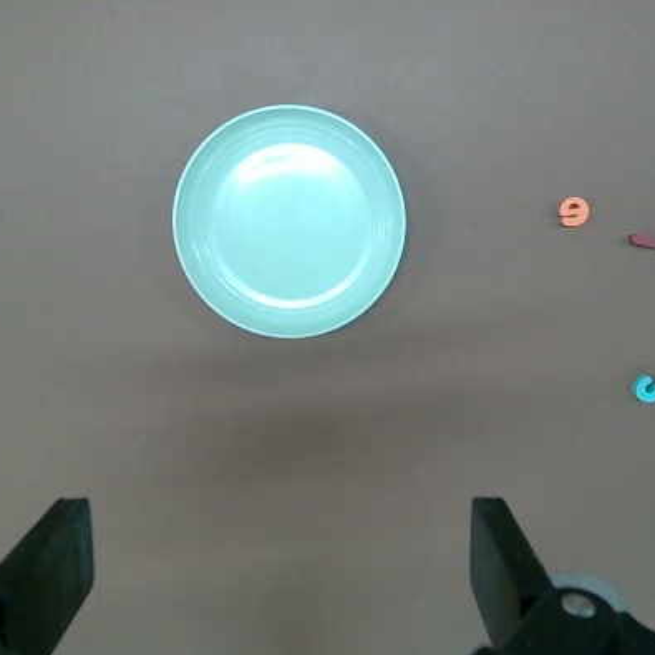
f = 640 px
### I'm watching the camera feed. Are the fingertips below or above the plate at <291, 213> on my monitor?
below

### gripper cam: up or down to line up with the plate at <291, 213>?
up

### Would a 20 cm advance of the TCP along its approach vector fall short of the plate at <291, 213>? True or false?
true

